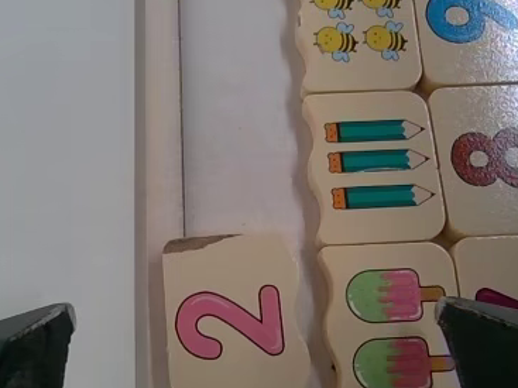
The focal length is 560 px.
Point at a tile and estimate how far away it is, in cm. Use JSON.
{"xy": [239, 354], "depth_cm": 11.5}
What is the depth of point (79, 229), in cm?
12.7
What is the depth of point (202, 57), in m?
0.14
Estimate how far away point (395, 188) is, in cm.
12.1
